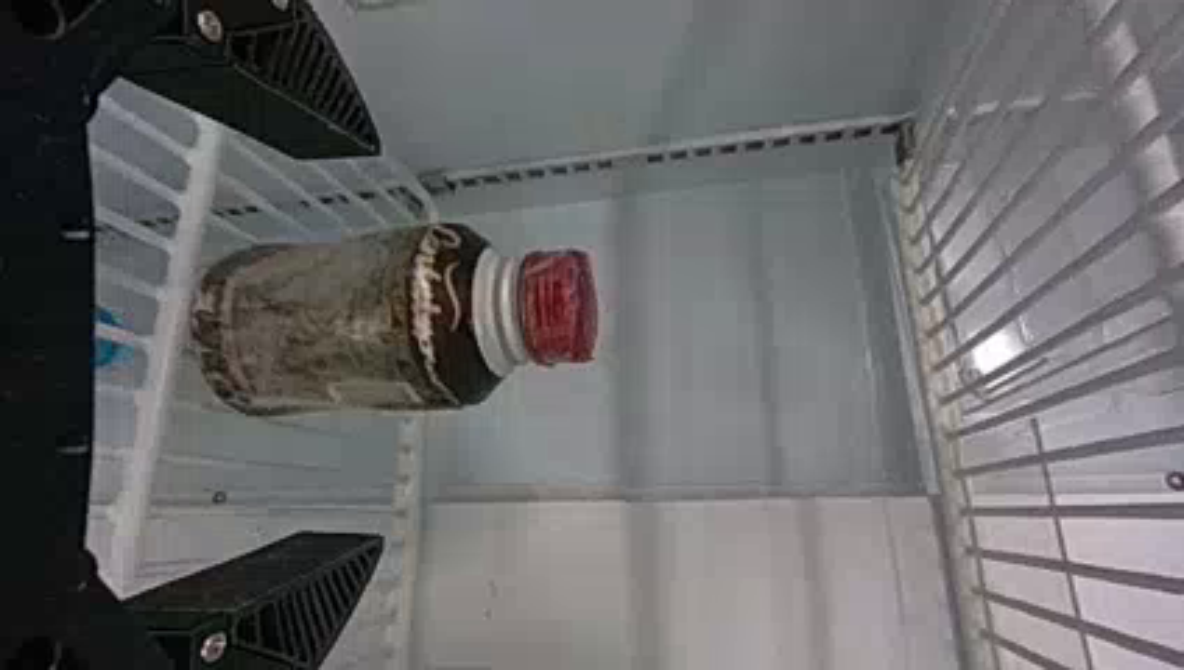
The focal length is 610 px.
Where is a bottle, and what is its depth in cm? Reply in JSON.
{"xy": [389, 319], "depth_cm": 18.1}
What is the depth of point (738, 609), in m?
0.29
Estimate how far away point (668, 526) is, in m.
0.31
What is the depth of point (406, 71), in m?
0.28
